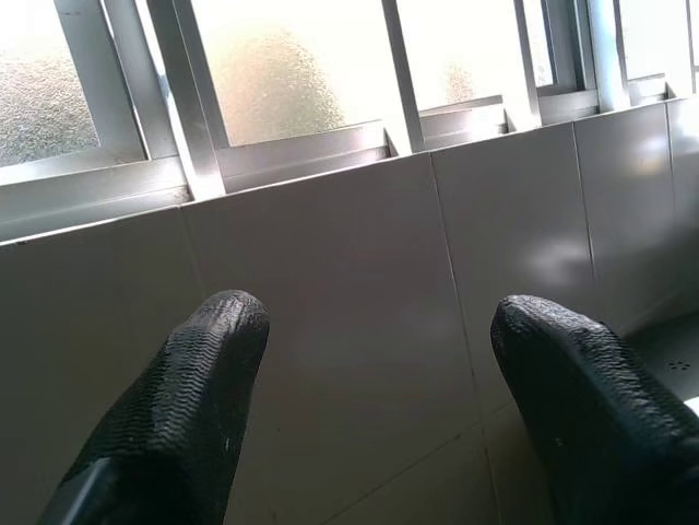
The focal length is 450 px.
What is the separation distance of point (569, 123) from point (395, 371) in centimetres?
31.2

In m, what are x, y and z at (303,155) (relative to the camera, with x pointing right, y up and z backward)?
(-0.044, 0.093, -0.392)

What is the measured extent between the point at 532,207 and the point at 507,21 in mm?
222

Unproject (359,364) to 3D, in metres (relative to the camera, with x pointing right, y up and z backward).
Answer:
(0.005, -0.078, -0.336)

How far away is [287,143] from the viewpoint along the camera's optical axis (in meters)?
0.385

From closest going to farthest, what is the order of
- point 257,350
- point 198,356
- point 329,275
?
point 198,356, point 257,350, point 329,275

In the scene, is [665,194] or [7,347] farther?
[665,194]

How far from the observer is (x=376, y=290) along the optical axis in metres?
0.339

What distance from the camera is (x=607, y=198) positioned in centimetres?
49.4

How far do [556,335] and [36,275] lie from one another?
247 mm

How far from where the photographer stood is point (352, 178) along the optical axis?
321 millimetres

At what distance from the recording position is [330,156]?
406mm

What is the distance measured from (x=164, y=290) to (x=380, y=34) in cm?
29.9

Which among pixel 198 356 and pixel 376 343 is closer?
pixel 198 356

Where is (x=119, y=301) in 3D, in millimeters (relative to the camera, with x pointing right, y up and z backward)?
(-130, -22, -247)

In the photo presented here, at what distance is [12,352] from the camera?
22.3 centimetres

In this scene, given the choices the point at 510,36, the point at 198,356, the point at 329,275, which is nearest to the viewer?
the point at 198,356

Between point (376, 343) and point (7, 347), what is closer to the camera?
point (7, 347)

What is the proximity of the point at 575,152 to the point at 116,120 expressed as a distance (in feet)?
1.401

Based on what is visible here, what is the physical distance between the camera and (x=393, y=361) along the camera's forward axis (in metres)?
0.353

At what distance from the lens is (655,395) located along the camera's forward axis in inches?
2.41

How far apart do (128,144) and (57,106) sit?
57 millimetres

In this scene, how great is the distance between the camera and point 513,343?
93 millimetres
